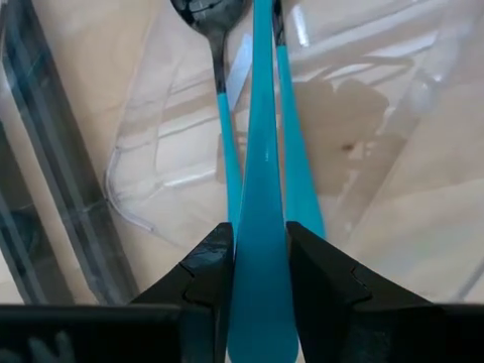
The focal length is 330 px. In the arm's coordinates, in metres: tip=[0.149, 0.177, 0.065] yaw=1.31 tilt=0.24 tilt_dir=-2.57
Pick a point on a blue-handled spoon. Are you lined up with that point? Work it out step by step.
Blue-handled spoon: pixel (257, 192)
Spot straight below the gripper: (252, 241)
Error right in the image ≈ 0.003 m
Error up in the image ≈ 0.020 m
Image right, in the arm's axes = (cos(yaw), sin(yaw)) = (cos(1.31), sin(1.31)) = (0.258, 0.966)
Image up, in the arm's axes = (-sin(yaw), cos(yaw)) = (-0.966, 0.258)
Move = error right × image right + error up × image up = 0.003 × (0.258, 0.966) + 0.020 × (-0.966, 0.258) = (-0.019, 0.008) m
Target = tip + move = (0.149, 0.177) + (-0.019, 0.008) = (0.130, 0.185) m
Distance to move = √((-0.019)² + 0.008²) = 0.021 m
Lined up (within 0.02 m)? 0.021 ≥ 0.02, so no
